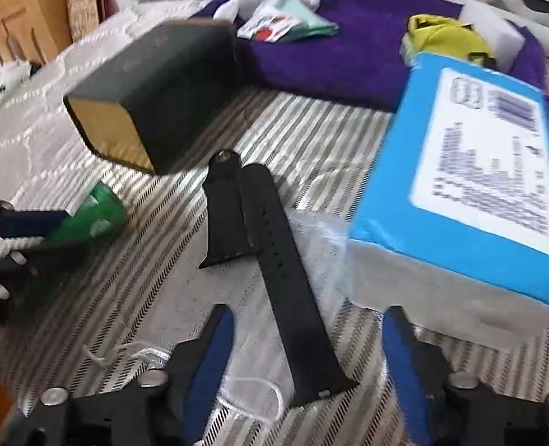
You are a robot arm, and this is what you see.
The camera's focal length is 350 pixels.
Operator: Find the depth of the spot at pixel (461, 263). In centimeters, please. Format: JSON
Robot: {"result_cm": 10.3}
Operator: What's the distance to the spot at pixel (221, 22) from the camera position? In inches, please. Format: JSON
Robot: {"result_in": 9.2}
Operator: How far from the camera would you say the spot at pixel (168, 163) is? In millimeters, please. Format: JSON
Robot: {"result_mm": 228}
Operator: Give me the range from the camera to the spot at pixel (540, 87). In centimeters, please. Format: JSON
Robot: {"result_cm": 20.9}
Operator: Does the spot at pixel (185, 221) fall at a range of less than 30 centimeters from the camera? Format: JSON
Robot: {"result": true}
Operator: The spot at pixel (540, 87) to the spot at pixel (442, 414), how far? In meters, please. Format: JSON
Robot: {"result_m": 0.282}
